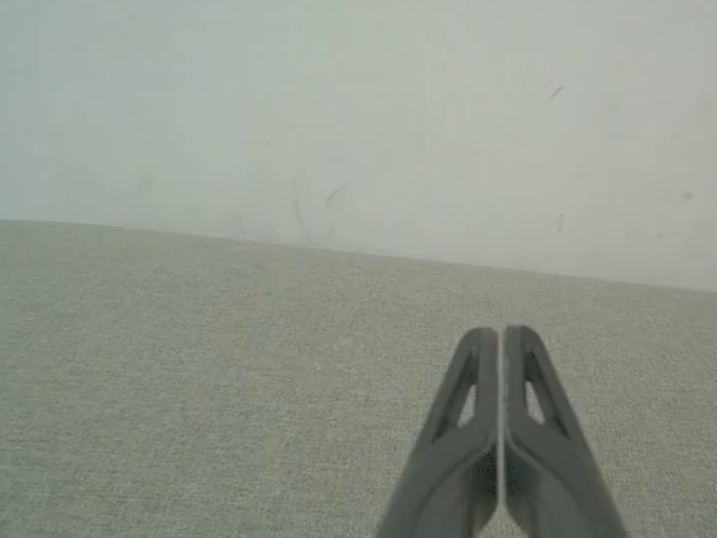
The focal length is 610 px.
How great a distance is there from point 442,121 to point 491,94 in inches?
2.06

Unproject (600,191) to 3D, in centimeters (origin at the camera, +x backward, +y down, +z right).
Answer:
(-57.3, -7.8, 23.5)

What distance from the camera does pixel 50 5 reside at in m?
0.597

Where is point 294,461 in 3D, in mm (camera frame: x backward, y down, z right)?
(-275, 81, -25)

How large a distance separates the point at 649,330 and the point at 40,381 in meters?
0.335

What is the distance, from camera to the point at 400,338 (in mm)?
365

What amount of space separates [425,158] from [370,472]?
38.4cm

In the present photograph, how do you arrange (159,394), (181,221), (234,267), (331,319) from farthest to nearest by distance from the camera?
(181,221) → (234,267) → (331,319) → (159,394)

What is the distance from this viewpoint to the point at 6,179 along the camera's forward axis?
2.273 feet

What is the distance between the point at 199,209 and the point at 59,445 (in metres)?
0.400

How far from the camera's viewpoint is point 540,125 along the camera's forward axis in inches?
21.89

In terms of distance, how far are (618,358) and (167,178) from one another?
1.574 feet

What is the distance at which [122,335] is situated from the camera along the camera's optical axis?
371 millimetres

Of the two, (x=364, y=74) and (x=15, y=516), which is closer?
(x=15, y=516)

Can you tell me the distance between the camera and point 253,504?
0.843ft

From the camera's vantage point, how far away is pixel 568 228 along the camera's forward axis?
0.598 metres

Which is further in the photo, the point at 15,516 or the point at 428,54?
the point at 428,54

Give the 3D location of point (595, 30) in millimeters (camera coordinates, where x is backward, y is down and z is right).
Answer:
(-506, -213, 205)

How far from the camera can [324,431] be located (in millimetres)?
291

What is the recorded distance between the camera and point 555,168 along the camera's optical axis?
0.572m

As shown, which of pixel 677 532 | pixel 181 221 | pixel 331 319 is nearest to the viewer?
pixel 677 532

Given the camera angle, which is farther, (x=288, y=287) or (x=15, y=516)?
(x=288, y=287)

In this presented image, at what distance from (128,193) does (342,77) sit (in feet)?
0.818
